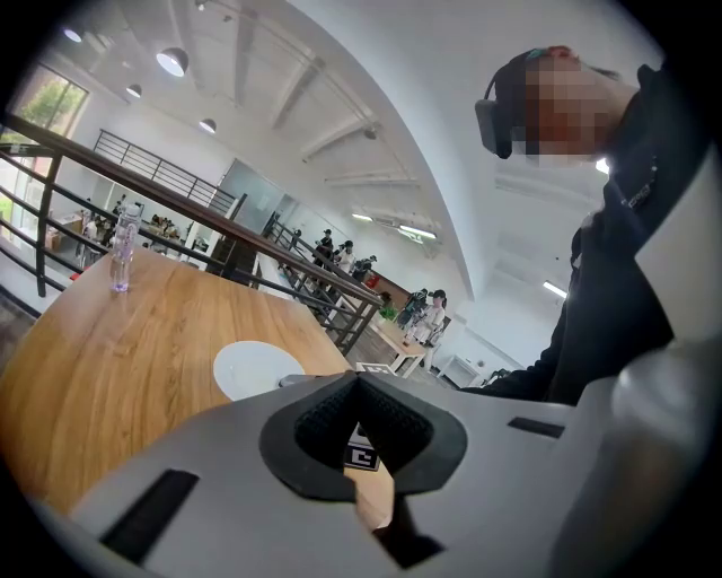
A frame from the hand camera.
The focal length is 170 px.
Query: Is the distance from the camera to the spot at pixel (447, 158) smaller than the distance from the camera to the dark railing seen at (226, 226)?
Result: no
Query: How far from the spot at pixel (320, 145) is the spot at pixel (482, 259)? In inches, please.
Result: 179.4 in
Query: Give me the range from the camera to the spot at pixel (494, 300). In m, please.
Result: 3.422 m
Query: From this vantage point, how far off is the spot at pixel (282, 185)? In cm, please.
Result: 493.4 cm
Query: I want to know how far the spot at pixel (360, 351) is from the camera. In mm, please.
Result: 2640 mm
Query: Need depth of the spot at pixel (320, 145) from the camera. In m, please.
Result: 3.528 m
